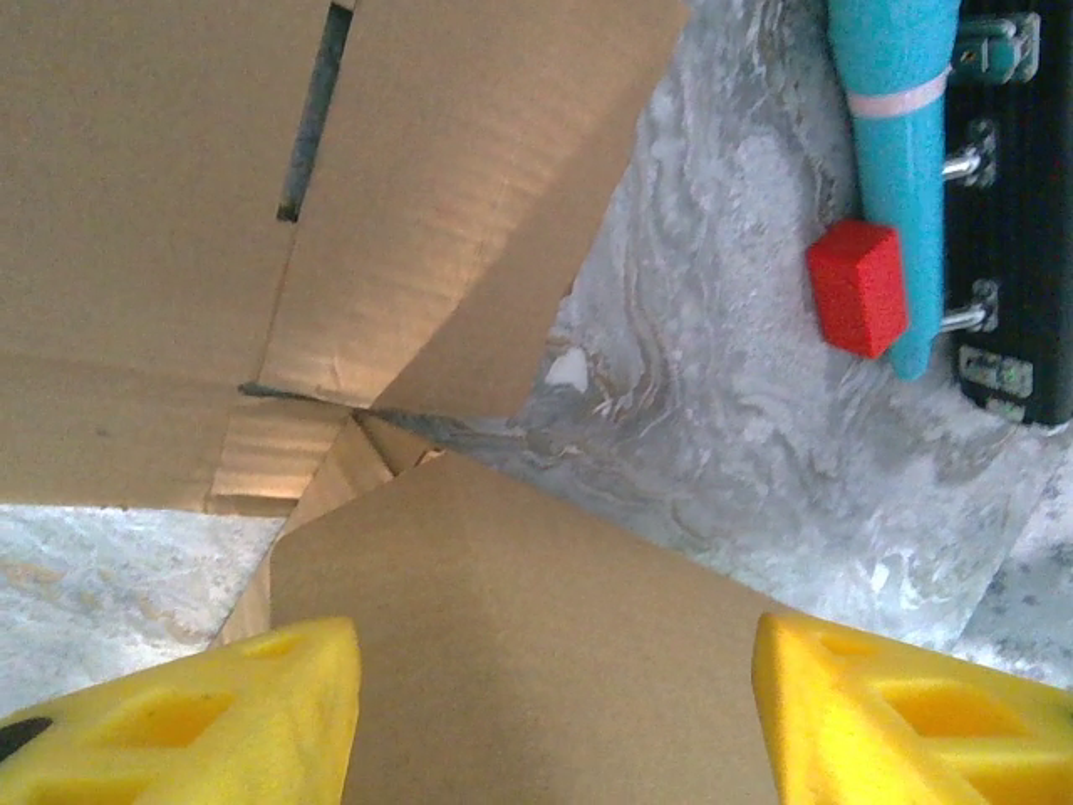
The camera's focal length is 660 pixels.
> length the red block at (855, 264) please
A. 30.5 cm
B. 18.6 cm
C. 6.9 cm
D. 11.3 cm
C.
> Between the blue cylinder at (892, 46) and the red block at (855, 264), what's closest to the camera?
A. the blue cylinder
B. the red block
A.
